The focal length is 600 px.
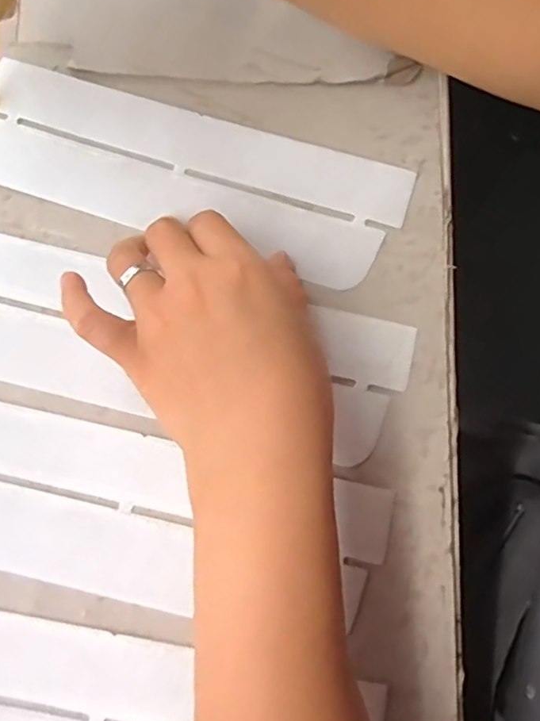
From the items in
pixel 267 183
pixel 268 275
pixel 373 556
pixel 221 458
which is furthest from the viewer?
pixel 267 183

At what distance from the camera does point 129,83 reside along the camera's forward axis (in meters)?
0.30

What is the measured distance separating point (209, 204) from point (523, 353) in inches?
37.69

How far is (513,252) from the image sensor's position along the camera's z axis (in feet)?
3.43

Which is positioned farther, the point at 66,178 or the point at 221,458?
the point at 66,178

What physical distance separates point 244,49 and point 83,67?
0.09 meters

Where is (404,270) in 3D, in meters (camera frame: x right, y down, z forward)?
(0.065, -0.044, 0.286)

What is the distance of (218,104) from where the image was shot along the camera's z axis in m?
0.30

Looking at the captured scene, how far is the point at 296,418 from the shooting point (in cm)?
20.8

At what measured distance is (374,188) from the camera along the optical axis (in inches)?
11.54

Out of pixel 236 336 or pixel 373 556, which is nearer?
pixel 236 336

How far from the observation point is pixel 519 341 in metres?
1.10

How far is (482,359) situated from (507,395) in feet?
0.27

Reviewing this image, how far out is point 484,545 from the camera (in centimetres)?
37.1

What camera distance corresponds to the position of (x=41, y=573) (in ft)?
0.89

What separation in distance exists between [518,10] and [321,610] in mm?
239

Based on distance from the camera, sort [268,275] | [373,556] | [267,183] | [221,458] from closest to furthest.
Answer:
[221,458] → [268,275] → [373,556] → [267,183]

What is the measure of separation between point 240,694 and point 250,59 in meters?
0.28

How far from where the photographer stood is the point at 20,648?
10.62 inches

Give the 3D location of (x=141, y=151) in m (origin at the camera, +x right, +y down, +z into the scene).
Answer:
(-0.067, -0.109, 0.302)

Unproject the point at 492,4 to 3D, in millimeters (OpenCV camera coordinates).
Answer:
(93, -148, 236)

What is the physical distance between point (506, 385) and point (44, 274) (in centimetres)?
101.1
